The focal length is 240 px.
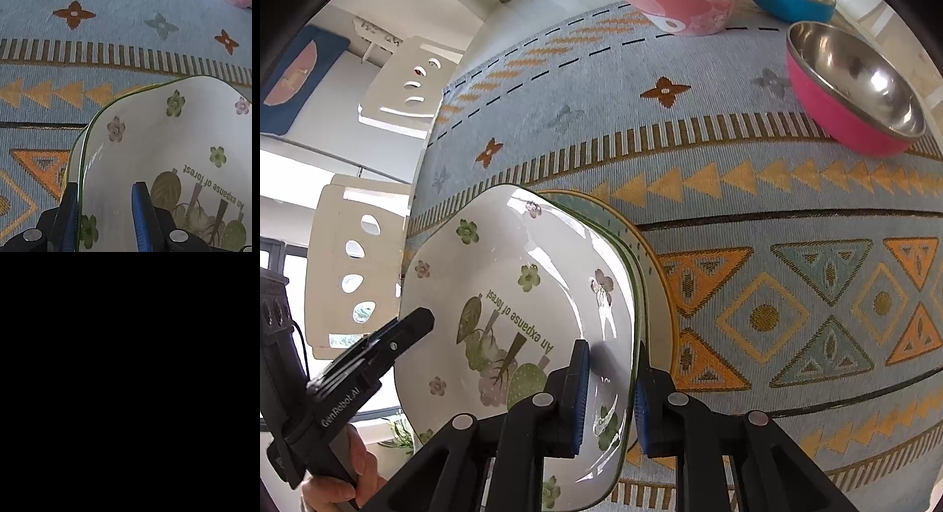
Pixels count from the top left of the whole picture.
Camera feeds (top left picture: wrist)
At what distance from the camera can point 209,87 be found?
0.547 ft

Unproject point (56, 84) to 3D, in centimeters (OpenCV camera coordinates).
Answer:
(-6.0, -3.6, 20.4)

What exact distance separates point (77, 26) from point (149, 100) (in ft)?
0.454

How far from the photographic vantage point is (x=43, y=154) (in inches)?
7.18

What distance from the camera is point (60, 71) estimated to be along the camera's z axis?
0.686 ft

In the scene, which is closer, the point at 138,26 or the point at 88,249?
the point at 88,249

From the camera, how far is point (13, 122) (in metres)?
0.183

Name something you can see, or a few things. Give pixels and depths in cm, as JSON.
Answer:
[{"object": "patterned blue cloth", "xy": [29, 60], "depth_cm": 20.3}, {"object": "white floral plate", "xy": [208, 139], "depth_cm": 17.3}]

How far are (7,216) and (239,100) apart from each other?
0.197 m

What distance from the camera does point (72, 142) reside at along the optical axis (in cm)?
19.3

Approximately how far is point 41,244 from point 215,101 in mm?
149

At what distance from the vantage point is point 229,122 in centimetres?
17.6

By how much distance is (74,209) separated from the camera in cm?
9.5

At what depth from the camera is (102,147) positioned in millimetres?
119

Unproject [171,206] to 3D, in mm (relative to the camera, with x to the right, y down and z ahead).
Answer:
(30, 51, 148)

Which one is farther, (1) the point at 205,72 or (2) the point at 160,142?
(1) the point at 205,72

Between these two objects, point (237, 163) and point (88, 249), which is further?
point (237, 163)

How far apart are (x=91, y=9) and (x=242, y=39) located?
22.0 centimetres
